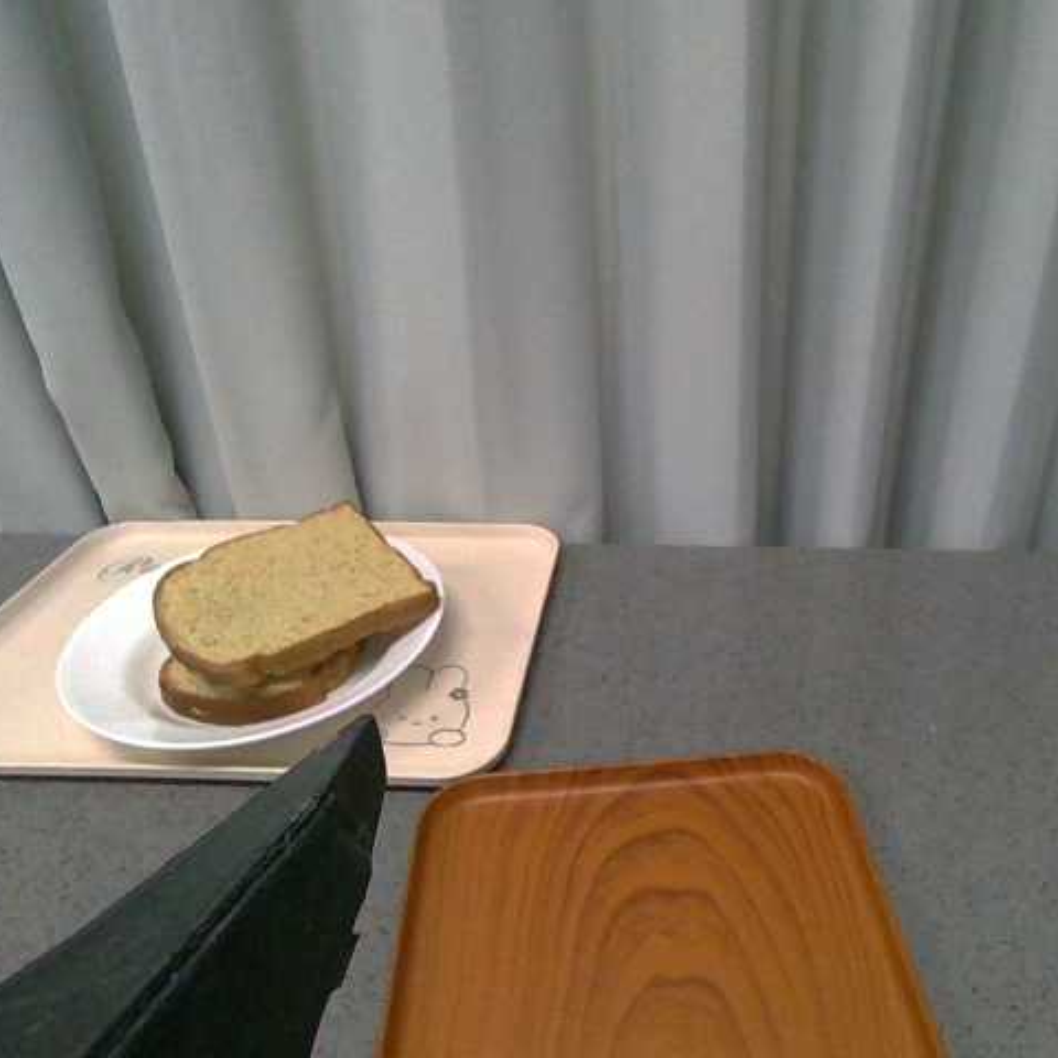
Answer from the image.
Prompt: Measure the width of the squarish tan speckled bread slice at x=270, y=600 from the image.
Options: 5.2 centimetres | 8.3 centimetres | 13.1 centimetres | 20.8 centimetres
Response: 13.1 centimetres

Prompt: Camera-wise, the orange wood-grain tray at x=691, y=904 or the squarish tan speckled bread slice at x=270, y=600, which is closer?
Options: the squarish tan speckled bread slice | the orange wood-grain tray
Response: the orange wood-grain tray

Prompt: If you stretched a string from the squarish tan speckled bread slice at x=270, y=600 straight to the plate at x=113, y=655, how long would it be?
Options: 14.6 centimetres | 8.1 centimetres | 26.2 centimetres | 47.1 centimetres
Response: 14.6 centimetres

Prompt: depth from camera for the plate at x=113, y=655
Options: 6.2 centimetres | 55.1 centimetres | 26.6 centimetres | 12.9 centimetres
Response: 55.1 centimetres

